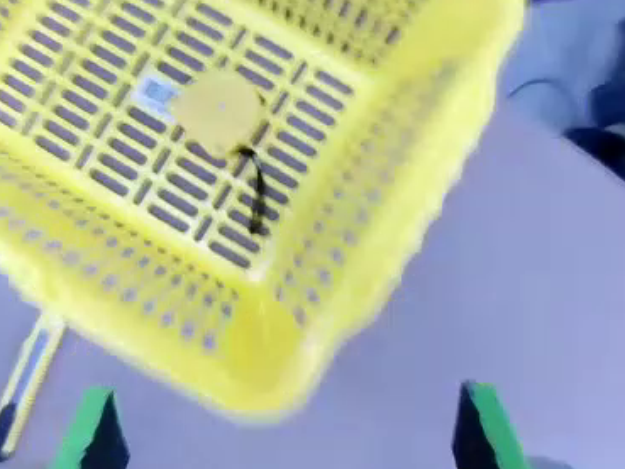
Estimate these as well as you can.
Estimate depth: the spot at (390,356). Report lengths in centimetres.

About 47 cm.

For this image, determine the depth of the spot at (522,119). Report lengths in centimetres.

About 47 cm.

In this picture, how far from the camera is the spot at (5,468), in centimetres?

About 44 cm.

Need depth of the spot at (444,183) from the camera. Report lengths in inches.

About 11 in.

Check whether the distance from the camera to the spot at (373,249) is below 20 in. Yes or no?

Yes.

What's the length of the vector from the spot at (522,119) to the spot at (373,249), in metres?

About 0.26 m.

